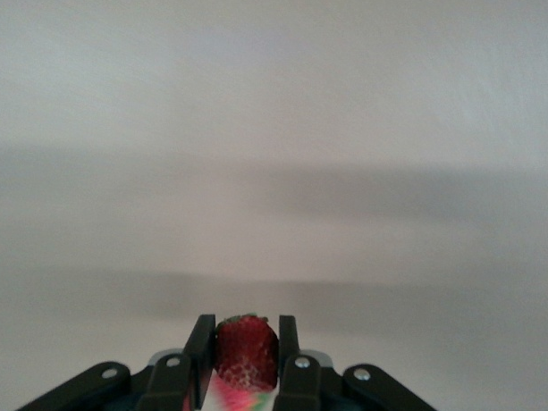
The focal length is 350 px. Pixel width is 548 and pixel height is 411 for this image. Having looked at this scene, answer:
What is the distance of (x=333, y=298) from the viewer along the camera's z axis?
232 mm

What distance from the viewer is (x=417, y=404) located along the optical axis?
95 mm

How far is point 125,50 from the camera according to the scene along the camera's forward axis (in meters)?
0.197

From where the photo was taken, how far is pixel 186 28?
0.637ft

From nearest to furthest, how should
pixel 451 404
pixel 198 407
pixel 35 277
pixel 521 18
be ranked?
pixel 198 407, pixel 521 18, pixel 35 277, pixel 451 404

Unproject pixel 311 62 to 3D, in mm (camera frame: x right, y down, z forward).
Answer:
(21, -82, 198)

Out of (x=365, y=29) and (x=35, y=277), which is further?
(x=35, y=277)

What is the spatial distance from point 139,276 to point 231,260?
0.206 ft

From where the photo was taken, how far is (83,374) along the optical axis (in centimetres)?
10.8

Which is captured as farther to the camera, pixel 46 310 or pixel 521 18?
pixel 46 310

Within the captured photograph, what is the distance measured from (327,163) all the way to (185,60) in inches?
4.02

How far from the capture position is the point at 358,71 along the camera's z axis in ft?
0.652

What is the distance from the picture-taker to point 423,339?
0.239m

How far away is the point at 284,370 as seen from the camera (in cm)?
11.3

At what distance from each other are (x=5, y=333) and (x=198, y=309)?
140 millimetres

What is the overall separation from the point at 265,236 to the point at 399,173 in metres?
0.091

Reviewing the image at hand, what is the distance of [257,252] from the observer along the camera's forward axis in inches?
8.85

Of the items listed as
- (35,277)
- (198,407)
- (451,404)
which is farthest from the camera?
(451,404)

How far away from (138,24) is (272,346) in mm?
185

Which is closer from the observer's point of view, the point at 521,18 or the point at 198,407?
the point at 198,407

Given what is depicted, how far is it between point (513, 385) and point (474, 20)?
24.7 centimetres

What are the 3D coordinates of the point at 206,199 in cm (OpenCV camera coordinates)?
(-4.2, -0.4, 21.7)

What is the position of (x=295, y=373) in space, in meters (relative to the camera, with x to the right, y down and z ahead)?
(0.007, 0.054, 0.110)
